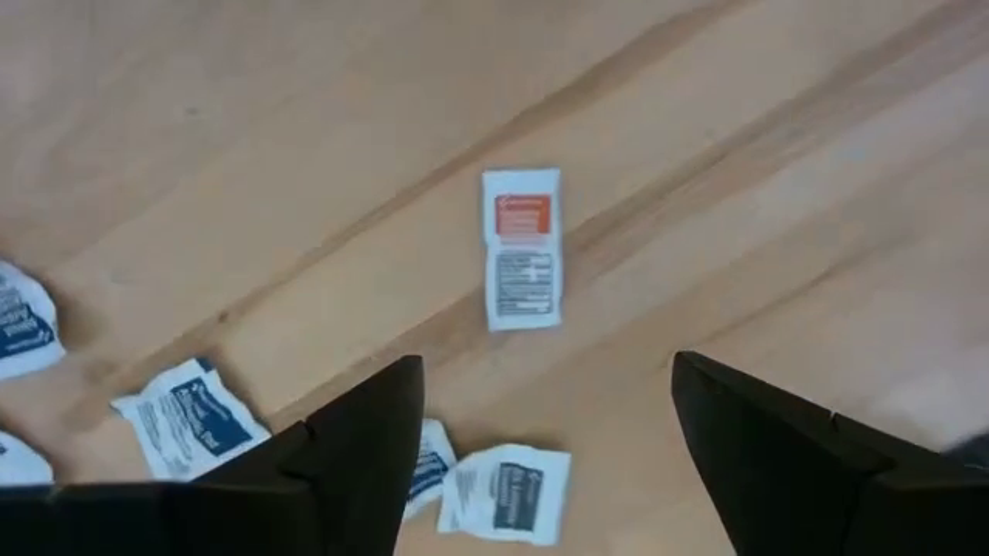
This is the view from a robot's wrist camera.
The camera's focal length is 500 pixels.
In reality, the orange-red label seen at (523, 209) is 0.8 inches wide.
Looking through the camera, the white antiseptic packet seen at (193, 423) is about 8.0 inches away.
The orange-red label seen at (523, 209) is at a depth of 7.5 inches.
